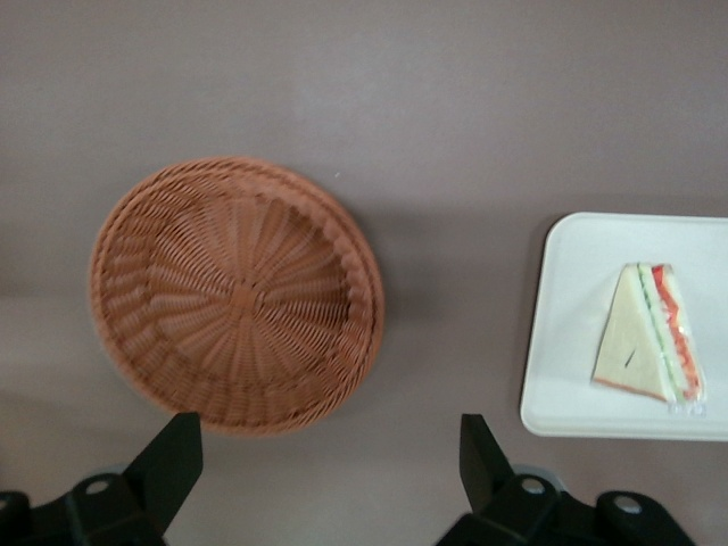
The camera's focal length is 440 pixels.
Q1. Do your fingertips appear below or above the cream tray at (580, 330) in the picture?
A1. below

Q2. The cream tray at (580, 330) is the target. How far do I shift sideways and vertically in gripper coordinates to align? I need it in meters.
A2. right 0.25 m, down 0.06 m

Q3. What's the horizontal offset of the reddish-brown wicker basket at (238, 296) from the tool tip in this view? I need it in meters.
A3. left 0.13 m

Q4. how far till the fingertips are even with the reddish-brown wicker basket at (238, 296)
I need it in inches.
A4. approximately 12 in

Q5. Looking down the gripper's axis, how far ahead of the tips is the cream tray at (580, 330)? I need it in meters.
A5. approximately 0.32 m

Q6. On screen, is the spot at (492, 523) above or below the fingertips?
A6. below

